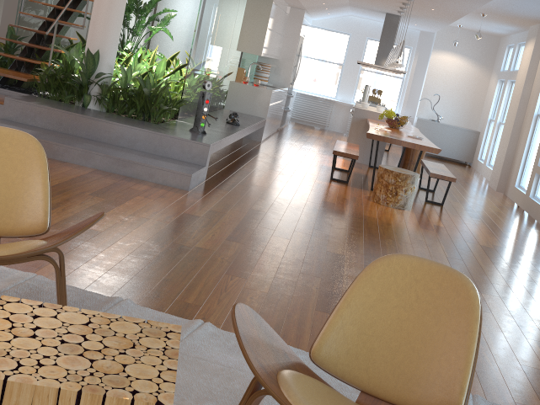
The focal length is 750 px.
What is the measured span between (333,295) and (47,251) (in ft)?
6.51

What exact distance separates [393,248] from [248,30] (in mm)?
6024

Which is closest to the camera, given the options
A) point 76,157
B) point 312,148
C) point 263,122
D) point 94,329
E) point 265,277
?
point 94,329

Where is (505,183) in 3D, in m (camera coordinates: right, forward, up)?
(3.76, 11.80, 0.31)

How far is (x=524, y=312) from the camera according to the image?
5.12 metres

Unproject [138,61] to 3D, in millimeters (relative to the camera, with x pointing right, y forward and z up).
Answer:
(-1559, 8833, 1680)

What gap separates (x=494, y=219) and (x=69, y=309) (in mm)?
7560

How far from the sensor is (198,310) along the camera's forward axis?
3843 mm

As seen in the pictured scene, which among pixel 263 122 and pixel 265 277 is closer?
pixel 265 277

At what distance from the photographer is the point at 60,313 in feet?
6.89

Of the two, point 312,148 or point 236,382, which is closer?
point 236,382

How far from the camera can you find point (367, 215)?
738 cm

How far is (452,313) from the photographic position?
259 cm

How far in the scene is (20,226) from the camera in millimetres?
3397

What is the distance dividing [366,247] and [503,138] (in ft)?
22.9

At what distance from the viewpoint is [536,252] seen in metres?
7.43

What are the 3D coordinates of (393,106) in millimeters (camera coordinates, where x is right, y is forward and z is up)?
(2722, 16264, 2110)

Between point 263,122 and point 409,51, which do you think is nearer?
point 263,122

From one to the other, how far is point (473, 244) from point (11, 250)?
201 inches

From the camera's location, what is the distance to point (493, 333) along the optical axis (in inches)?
178

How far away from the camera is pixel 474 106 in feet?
50.6

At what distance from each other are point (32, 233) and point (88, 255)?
36.9 inches

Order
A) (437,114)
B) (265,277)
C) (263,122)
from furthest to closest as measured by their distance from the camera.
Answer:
(437,114) → (263,122) → (265,277)
